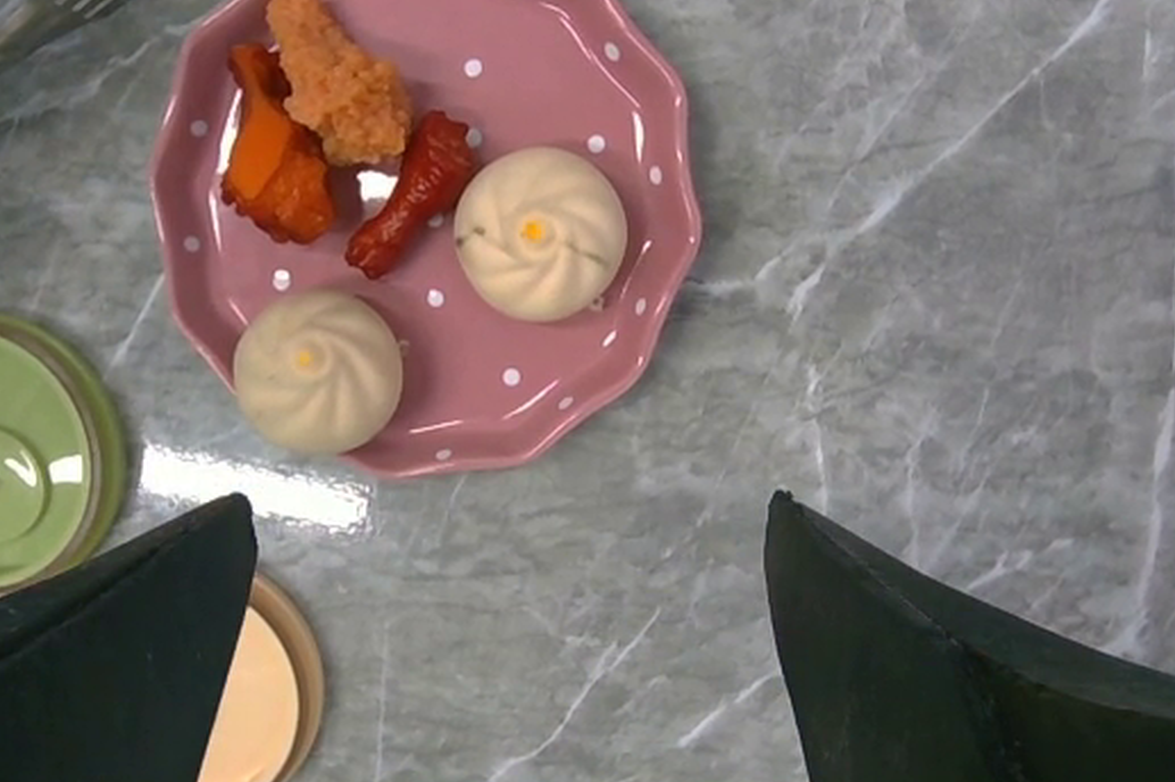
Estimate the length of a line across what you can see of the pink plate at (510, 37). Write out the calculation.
Actual size: about 19.0 cm
Opposite edges: (159, 225), (687, 161)
Size in the image = sqrt((687 - 159)^2 + (225 - 161)^2) = 532 px
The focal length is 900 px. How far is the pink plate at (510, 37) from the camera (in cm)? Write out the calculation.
Depth = focal length * actual size / size in the image = 900 * 19.0 / 532 = 32.1 cm
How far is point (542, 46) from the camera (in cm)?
31.7
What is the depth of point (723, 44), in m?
0.32
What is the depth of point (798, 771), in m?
0.36
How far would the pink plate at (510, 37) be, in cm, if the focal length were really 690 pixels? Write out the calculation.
Depth = focal length * actual size / size in the image = 690 * 19.0 / 532 = 24.6 cm
